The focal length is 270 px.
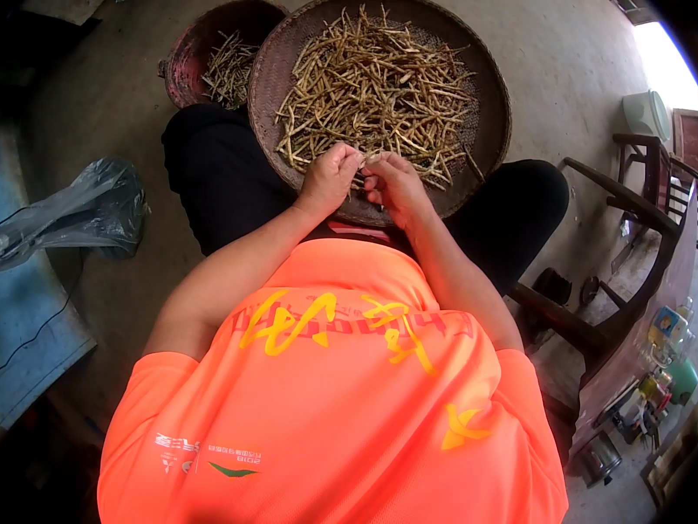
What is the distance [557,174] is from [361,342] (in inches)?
15.74

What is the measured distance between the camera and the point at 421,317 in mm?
243

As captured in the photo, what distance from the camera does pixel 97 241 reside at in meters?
0.607

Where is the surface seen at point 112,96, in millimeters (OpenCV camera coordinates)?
(-882, -649, 555)

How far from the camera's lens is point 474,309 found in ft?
1.041

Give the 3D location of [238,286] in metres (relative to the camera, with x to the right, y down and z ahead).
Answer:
(-0.133, 0.029, 0.302)

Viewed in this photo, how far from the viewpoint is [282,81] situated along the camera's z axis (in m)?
0.408

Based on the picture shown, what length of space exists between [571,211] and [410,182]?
0.906 m

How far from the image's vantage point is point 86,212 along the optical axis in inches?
22.26

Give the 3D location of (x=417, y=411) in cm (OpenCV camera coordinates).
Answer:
(4.8, 10.0, 15.5)

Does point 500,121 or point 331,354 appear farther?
point 500,121

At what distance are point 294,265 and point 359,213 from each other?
176 millimetres

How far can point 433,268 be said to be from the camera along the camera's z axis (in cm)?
35.6

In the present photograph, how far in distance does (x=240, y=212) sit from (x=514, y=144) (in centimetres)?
86.7

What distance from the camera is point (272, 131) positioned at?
424 millimetres

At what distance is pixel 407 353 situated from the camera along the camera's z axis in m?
0.205

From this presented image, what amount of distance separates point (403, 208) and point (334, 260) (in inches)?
4.96

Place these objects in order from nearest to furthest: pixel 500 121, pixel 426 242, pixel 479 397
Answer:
pixel 479 397, pixel 426 242, pixel 500 121

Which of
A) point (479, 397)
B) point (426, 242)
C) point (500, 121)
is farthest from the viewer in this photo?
point (500, 121)

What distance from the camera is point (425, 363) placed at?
197 mm

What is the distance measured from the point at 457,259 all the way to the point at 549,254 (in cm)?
80.9

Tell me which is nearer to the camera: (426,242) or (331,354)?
(331,354)
